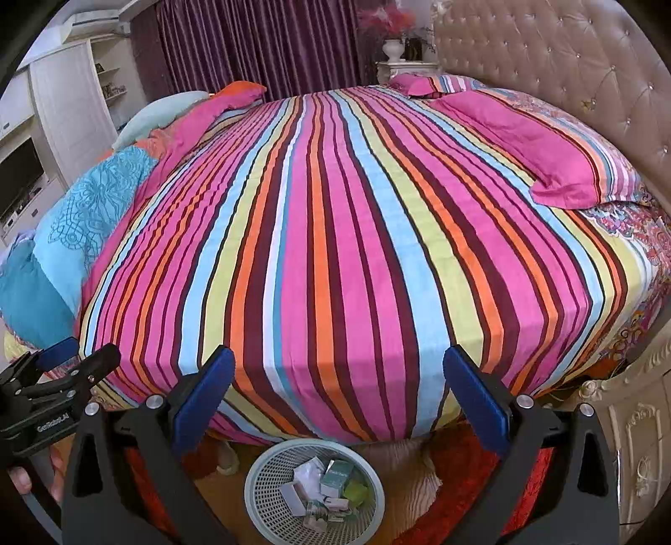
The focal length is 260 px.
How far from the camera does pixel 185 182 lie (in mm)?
583

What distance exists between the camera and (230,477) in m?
0.52

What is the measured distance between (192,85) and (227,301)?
312.7 cm

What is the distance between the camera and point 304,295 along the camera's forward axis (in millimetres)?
274

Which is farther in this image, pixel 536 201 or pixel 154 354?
pixel 536 201

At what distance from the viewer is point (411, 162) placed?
446 millimetres

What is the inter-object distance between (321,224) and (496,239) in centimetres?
23.8

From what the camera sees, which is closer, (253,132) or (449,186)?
(449,186)

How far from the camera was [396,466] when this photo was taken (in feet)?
1.65

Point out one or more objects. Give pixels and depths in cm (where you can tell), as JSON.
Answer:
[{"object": "trash", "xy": [330, 486], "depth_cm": 39.0}, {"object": "tufted headboard", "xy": [567, 54]}, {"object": "cream cabinet", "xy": [637, 441]}]

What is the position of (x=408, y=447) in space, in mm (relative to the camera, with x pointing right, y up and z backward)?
(175, -445, -534)

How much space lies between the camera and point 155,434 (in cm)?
4.7

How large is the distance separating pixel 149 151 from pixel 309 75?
233.9cm

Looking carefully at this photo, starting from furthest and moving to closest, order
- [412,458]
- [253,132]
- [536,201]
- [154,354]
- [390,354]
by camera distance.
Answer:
[253,132] > [412,458] > [536,201] > [154,354] > [390,354]

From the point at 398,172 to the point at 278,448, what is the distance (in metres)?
0.54

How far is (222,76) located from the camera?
1959mm

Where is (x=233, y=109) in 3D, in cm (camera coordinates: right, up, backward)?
(-50.1, 77.6, -94.9)

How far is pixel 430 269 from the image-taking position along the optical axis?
271 mm
